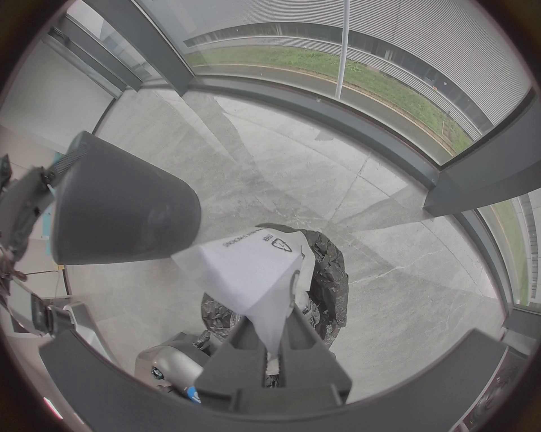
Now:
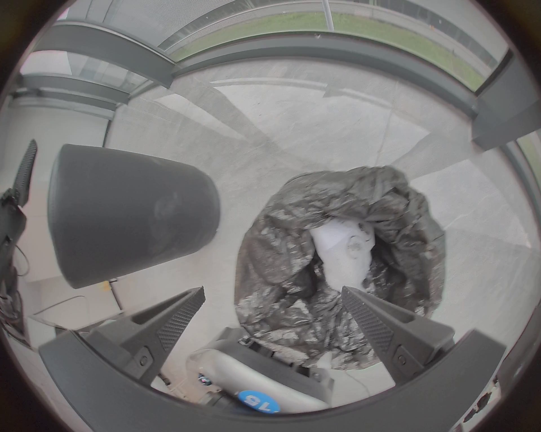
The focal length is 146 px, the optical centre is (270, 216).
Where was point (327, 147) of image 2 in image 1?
[297, 198]
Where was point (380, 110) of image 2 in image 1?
[348, 176]
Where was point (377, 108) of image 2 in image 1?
[345, 174]
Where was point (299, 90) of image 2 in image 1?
[289, 144]
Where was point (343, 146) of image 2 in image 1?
[310, 200]
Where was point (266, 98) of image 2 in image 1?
[262, 142]
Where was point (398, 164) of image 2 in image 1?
[349, 221]
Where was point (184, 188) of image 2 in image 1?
[175, 202]
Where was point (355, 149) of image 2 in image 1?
[319, 204]
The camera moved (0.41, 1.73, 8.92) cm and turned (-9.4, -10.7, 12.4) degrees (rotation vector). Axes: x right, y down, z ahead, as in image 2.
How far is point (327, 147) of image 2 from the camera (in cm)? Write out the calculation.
Same point in image 1: (297, 198)
Lens distortion: too large to triangulate
Depth by eye ~ 34.1 cm
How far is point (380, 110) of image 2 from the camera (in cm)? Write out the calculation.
Same point in image 1: (348, 176)
Lens distortion: too large to triangulate
Depth by eye ~ 27.2 cm
